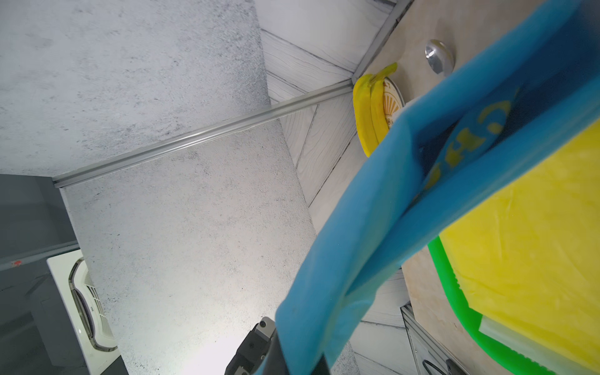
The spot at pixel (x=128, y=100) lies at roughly 40.7cm from the camera.
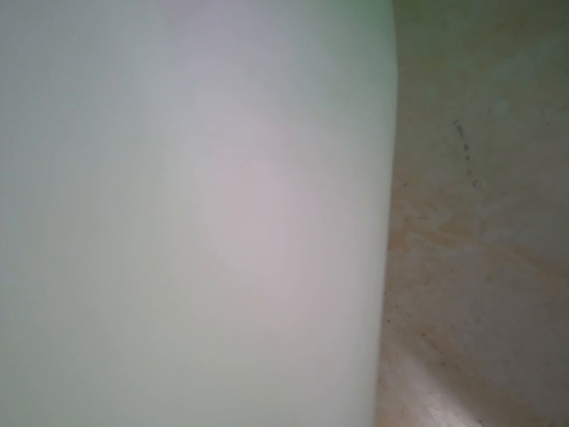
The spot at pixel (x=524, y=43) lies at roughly 11.4cm from the camera.
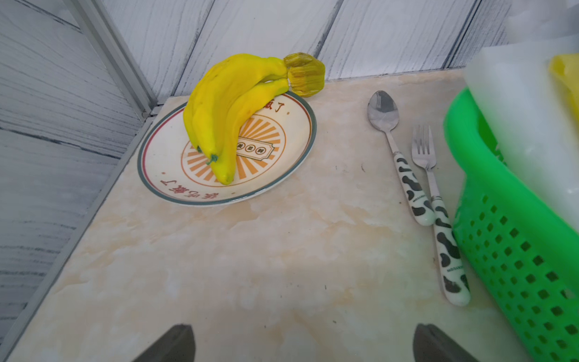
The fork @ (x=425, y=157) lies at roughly 23.5cm from the camera.
